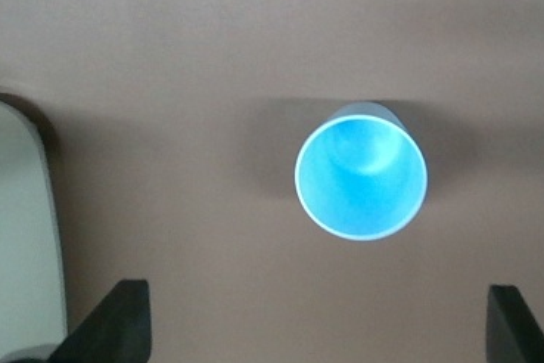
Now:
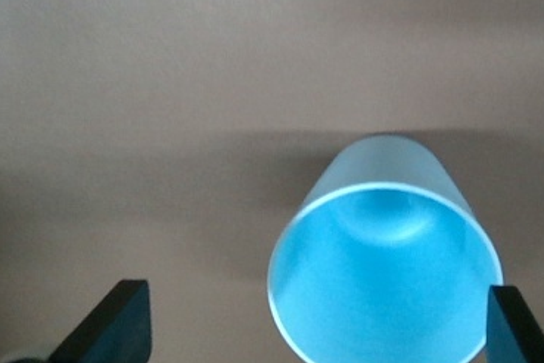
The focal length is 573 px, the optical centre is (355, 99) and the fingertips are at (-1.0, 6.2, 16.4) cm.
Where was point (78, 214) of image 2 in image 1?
[161, 149]
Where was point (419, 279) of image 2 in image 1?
[381, 190]
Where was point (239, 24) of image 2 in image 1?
[275, 29]
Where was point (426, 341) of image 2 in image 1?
[385, 216]
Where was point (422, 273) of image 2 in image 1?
[383, 188]
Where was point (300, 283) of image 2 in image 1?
[310, 182]
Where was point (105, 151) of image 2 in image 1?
[182, 107]
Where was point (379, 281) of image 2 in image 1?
[357, 191]
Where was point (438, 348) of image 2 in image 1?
[391, 219]
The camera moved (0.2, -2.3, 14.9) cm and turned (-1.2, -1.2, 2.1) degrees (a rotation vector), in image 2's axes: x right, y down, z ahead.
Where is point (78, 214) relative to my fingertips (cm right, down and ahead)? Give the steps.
In image 1: (161, 149)
Lens distortion: small
With the camera's turn undone = (161, 149) rotated by (1.2, 1.2, -2.1) degrees = (176, 143)
Parallax in x = 176 - 78 = 98 px
Pixels from centre = 176 - 355 = -179 px
Depth = (focal length × move right - pixels from centre × move ahead) / parallax = (573 × 0.2 - (-179) × 14.9) / 98 = (114.6 - (-2667.1)) / 98 = 2781.7 / 98 = 28.4 cm
Right of the camera = (x - centre x) × depth / focal length = (78 - 355) × 28.4 / 573 = -13.7 cm
Down from the camera = (y - centre y) × depth / focal length = (214 - 99) × 28.4 / 573 = 5.7 cm
Offset = (right, down, depth) - fingertips = (-13.7, 5.7, 28.4) - (-1.0, 6.2, 16.4) = (-12.7, -0.5, 12.0) cm
Would closing now pinch that exact spot? no
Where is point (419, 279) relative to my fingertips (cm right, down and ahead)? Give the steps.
In image 1: (381, 190)
Lens distortion: small
With the camera's turn undone = (381, 190) rotated by (1.2, 1.2, -2.1) degrees = (396, 177)
Parallax in y = 177 - 279 = -102 px
Pixels from centre = 177 - 99 = 78 px
Depth = (focal length × move down - pixels from centre × move ahead) / parallax = (573 × (-2.3) - 78 × 14.9) / (-102) = (-1317.9 - 1162.2) / (-102) = -2480.1 / (-102) = 24.3 cm
Right of the camera = (x - centre x) × depth / focal length = (419 - 355) × 24.3 / 573 = 2.7 cm
Down from the camera = (y - centre y) × depth / focal length = (279 - 99) × 24.3 / 573 = 7.6 cm
Offset = (right, down, depth) - fingertips = (2.7, 7.6, 24.3) - (-1.0, 6.2, 16.4) = (3.7, 1.4, 7.9) cm
Would closing now pinch that exact spot? no
